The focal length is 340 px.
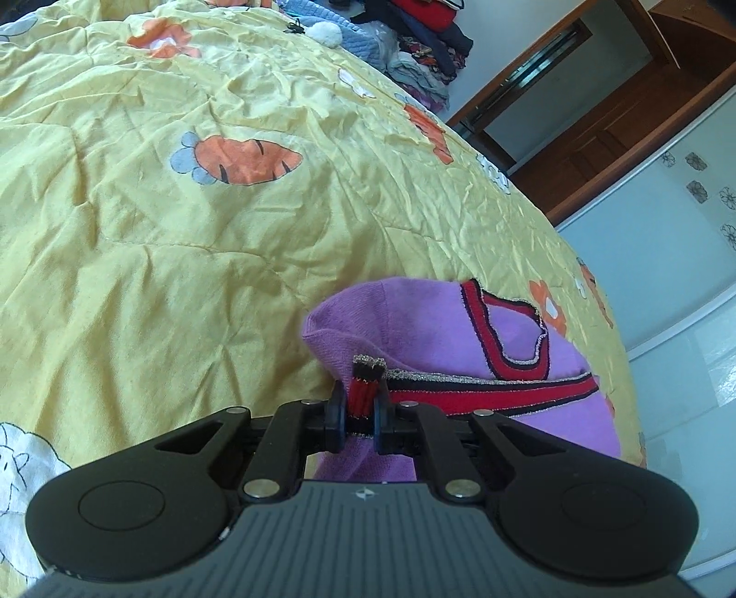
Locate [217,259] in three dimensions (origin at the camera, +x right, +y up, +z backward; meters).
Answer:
(-0.074, 0.025, -0.163)

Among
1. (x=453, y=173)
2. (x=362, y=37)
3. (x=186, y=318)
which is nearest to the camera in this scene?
(x=186, y=318)

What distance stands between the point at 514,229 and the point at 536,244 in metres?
0.073

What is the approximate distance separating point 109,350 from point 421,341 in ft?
0.579

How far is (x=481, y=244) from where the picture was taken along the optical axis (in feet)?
1.268

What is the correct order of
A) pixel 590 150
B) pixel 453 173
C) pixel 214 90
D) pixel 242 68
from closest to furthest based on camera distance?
pixel 214 90
pixel 242 68
pixel 453 173
pixel 590 150

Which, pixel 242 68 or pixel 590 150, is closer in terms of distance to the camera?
pixel 242 68

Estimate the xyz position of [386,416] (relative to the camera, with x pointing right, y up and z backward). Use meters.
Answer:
(0.007, -0.033, -0.101)

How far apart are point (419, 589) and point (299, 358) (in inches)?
5.52

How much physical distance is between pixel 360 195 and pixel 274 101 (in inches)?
4.76

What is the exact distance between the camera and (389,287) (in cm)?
22.2

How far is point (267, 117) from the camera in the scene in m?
0.242

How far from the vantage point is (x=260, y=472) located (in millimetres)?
66

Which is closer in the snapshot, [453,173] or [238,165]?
[238,165]

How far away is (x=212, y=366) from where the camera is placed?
14.0 cm

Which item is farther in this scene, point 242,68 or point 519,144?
point 519,144

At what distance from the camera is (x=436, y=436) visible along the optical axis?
8.1 centimetres

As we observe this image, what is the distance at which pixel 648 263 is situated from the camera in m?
0.936

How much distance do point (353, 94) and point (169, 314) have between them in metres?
0.376

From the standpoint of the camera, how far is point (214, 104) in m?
0.210

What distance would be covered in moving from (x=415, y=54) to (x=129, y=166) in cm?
184.6

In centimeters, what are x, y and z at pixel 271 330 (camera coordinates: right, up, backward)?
(-4.6, -1.1, -16.7)

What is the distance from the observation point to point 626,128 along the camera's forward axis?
1532 millimetres
